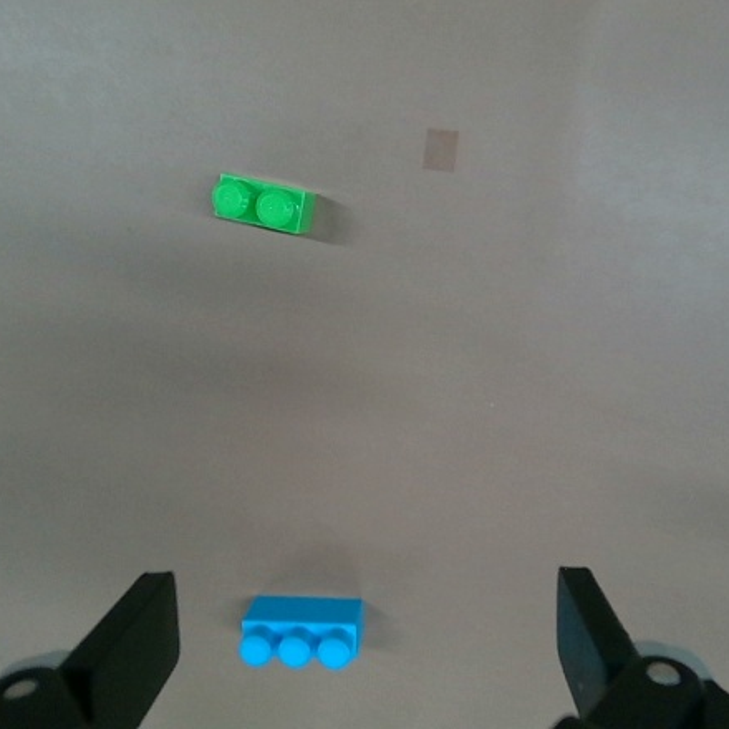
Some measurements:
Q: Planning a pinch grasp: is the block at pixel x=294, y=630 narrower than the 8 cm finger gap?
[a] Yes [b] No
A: [a]
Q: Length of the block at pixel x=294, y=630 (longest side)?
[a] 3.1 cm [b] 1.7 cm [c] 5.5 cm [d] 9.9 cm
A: [d]
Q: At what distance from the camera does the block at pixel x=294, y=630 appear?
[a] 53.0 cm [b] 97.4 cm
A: [a]
